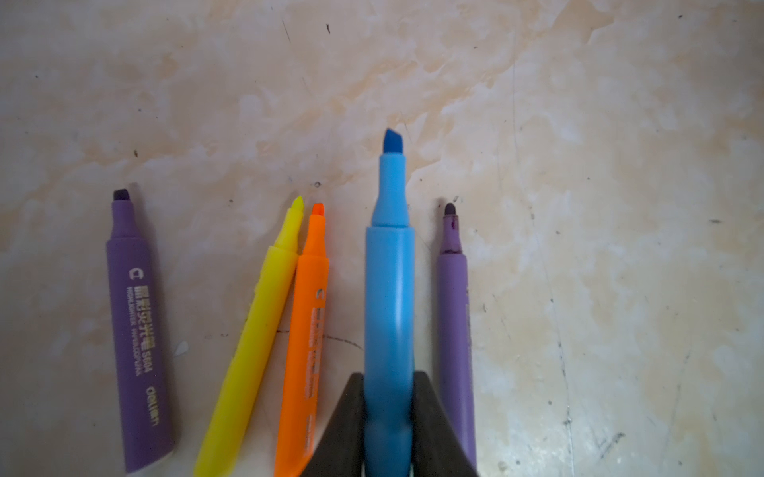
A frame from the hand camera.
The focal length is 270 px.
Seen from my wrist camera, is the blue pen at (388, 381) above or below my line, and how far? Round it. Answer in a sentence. The gripper-frame vertical offset from the gripper line to the blue pen at (388, 381) comes out to 2 cm up.
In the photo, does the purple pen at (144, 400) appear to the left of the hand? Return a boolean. true
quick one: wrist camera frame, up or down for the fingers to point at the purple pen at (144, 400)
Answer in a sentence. Judging by the wrist camera, the tool tip reaches alignment with the purple pen at (144, 400) by moving down.
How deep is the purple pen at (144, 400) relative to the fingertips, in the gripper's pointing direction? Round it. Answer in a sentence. In the pointing direction, the distance still to close between the jaws and the purple pen at (144, 400) is 1 cm.
